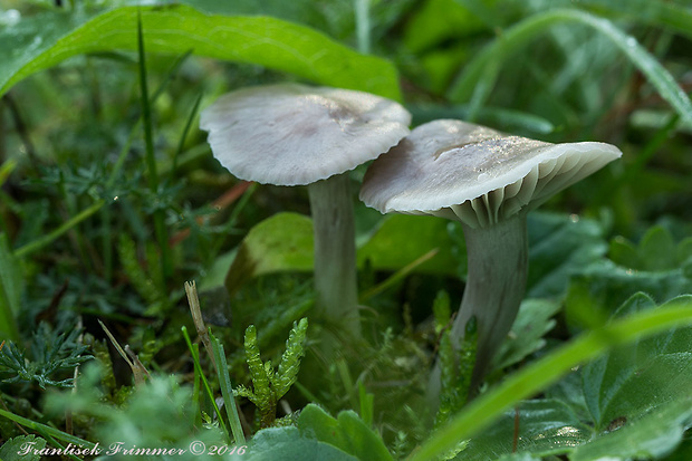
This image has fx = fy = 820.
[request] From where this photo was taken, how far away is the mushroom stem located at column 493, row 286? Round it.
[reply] 13 centimeters
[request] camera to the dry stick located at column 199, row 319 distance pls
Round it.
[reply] 12 centimeters
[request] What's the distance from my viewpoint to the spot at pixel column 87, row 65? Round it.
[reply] 18 centimeters
